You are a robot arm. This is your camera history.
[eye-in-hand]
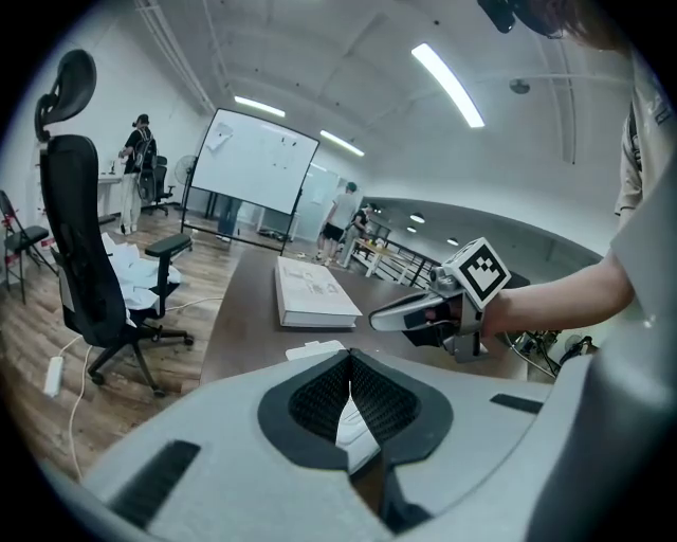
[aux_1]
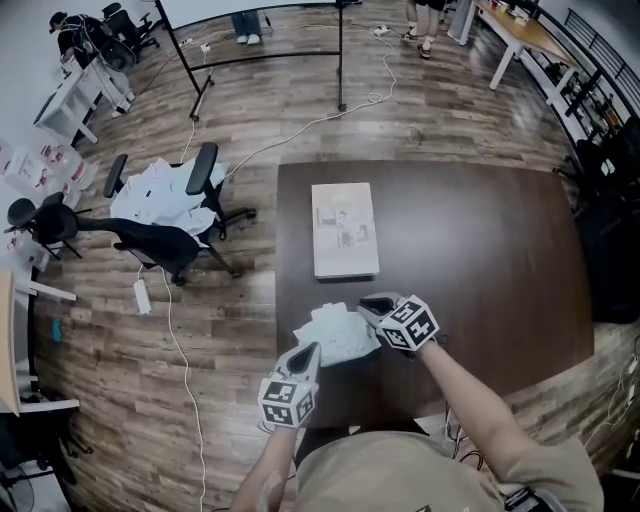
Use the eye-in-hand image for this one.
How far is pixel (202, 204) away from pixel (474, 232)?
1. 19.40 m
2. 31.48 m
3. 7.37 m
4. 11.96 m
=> 3
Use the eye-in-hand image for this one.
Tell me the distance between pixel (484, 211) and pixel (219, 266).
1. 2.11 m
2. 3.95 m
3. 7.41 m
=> 2
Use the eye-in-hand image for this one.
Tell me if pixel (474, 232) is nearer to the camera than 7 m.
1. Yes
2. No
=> 1
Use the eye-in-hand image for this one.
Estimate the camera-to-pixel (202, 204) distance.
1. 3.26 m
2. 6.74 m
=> 1
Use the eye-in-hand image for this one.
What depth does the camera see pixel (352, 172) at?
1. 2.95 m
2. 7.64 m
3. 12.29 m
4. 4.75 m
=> 4
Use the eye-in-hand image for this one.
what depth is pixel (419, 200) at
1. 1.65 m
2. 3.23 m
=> 2
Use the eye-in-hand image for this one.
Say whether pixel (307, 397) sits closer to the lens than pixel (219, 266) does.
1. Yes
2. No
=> 1
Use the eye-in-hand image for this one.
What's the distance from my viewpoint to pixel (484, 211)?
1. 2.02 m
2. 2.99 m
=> 1
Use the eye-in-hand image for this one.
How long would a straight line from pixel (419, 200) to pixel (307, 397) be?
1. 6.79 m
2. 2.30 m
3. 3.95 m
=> 3
